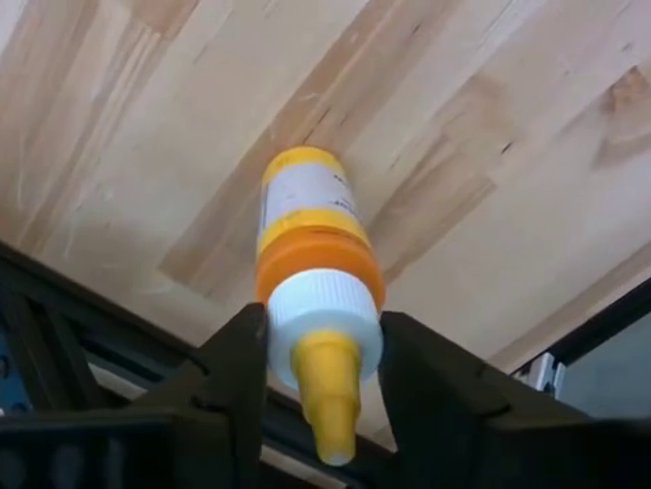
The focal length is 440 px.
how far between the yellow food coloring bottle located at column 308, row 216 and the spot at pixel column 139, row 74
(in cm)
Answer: 8.7 centimetres
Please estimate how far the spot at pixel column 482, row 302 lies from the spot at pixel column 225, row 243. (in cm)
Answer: 12.7 centimetres
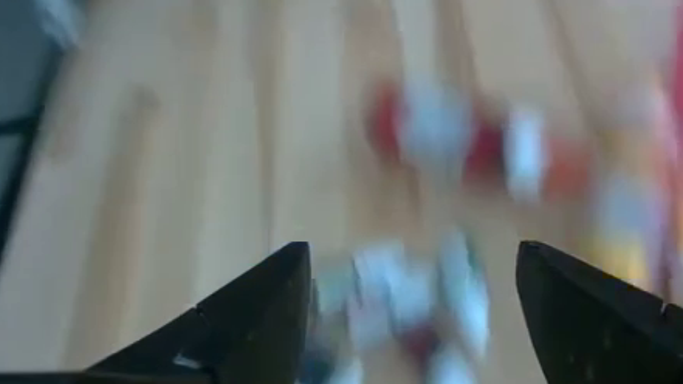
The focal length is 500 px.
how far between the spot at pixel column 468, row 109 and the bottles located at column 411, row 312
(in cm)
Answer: 13.0 centimetres
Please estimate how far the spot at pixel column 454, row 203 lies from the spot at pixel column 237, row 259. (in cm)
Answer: 12.6 centimetres
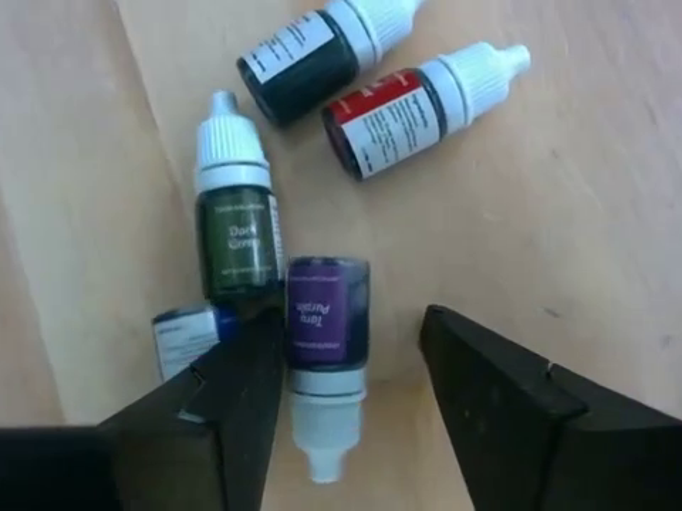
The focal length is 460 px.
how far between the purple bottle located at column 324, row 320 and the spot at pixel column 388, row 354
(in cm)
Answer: 2.4 centimetres
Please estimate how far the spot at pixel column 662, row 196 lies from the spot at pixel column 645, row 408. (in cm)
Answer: 6.7 centimetres
